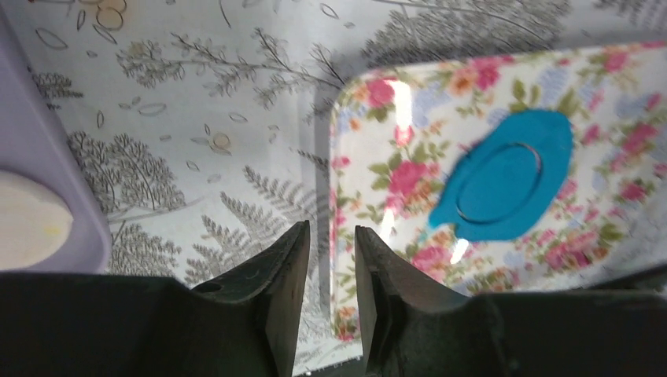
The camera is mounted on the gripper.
Prompt: To push the blue dough at (508, 177) out of the shot without it ever being centred, should the camera turn right or left?
Response: left

Prompt: If someone said the camera shows the blue dough at (508, 177) on the gripper's left, would you agree or disagree?
Response: disagree

